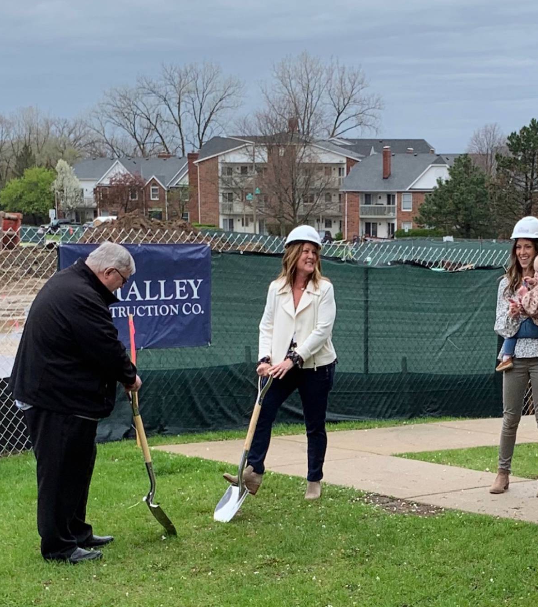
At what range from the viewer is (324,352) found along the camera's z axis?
6.27 m

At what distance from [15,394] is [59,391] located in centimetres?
27

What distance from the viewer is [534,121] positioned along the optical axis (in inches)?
2003

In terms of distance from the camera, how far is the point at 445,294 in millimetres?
10591

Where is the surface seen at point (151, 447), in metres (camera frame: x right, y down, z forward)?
(-1.01, 1.24, 8.35)

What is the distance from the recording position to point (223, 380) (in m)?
9.27

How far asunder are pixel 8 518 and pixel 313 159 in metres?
61.0

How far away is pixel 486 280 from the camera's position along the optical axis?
35.4 ft

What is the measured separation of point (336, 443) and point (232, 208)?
2817 inches

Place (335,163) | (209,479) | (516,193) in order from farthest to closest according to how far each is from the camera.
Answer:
1. (335,163)
2. (516,193)
3. (209,479)

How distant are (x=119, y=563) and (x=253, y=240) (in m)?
10.2

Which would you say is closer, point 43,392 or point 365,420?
point 43,392

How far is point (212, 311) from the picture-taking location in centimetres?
919

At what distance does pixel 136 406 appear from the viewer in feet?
18.7

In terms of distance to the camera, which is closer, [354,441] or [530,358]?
[530,358]

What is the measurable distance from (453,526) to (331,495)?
3.51 ft

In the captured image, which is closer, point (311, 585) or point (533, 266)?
point (311, 585)

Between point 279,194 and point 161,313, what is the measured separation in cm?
5425

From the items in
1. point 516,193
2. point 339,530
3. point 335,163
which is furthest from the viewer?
point 335,163

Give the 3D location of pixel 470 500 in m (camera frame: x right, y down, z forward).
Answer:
(1.34, 1.31, 6.44)

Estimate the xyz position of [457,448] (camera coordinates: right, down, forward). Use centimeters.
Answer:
(164, 127, 844)

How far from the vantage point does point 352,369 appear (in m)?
10.0

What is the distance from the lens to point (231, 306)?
930 cm
